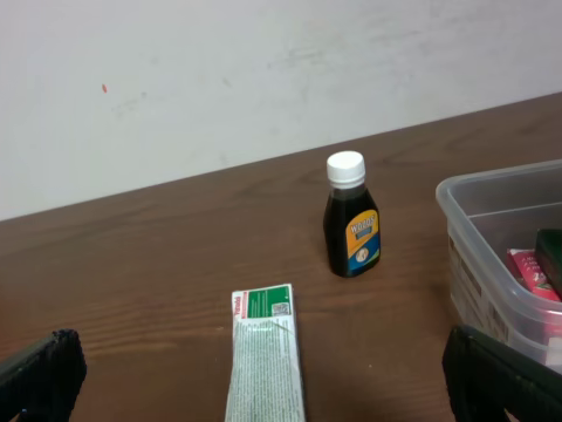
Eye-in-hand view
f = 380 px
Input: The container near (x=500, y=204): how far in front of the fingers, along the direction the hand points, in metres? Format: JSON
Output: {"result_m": 0.18}
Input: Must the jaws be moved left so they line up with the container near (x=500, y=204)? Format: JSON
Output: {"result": false}
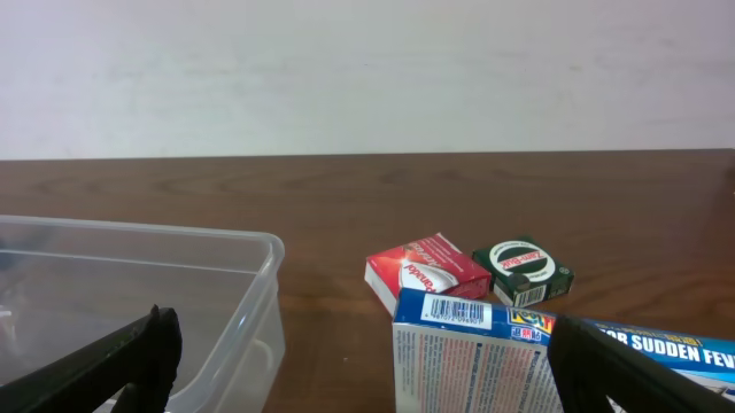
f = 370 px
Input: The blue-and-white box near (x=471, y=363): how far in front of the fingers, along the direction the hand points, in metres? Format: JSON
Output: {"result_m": 0.06}
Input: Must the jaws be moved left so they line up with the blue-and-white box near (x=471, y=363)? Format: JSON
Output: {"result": false}
